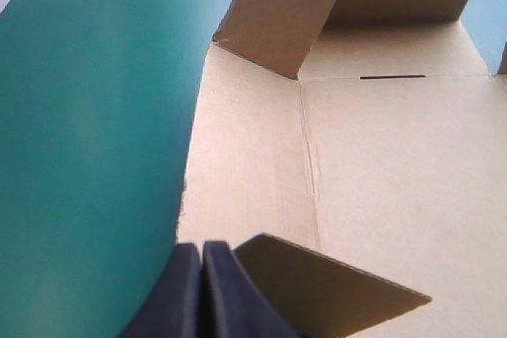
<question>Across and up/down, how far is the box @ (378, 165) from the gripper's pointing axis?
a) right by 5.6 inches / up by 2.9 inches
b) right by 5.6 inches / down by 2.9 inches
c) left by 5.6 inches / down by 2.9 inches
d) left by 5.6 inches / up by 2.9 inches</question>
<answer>b</answer>
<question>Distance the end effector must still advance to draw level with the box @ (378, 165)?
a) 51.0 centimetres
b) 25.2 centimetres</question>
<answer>b</answer>
